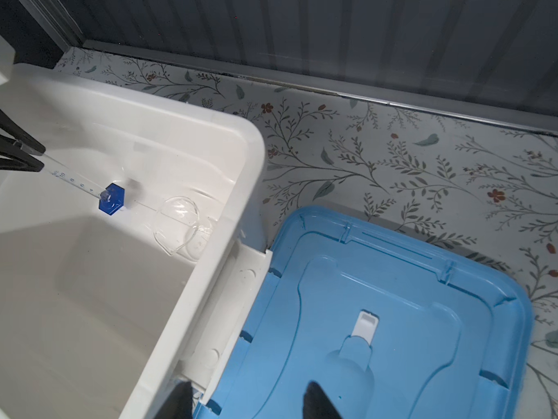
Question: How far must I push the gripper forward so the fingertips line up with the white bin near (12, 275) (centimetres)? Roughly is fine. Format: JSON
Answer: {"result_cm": 23}

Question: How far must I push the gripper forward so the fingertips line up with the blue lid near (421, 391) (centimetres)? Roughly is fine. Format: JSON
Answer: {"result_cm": 10}

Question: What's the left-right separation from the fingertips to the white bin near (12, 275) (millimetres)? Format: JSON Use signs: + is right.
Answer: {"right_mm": -294}

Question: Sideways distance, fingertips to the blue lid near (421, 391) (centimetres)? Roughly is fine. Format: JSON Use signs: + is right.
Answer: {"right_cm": 16}

